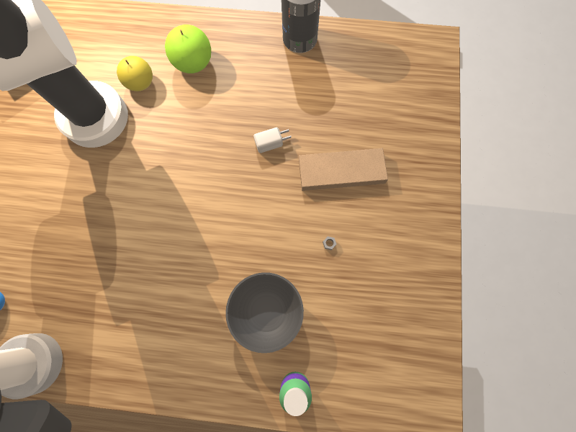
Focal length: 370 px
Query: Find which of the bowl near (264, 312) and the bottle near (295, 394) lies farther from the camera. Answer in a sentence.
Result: Between the bowl near (264, 312) and the bottle near (295, 394), the greater distance from the camera belongs to the bowl.
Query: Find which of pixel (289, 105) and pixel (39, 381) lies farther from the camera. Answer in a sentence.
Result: Between pixel (289, 105) and pixel (39, 381), the greater distance from the camera belongs to pixel (289, 105).
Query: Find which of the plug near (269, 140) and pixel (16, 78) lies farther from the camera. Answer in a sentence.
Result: Between the plug near (269, 140) and pixel (16, 78), the greater distance from the camera belongs to the plug near (269, 140).
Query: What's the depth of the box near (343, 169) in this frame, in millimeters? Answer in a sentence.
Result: The distance from the camera to the box near (343, 169) is 616 mm.
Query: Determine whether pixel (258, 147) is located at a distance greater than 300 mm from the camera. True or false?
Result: True.
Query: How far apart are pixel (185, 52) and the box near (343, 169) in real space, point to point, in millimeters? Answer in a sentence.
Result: The distance of pixel (185, 52) from the box near (343, 169) is about 335 mm.
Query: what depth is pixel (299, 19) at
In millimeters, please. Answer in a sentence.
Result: Judging by eye, pixel (299, 19) is 615 mm from the camera.
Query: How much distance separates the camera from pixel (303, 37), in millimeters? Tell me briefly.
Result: Measured from the camera, pixel (303, 37) is 654 mm away.
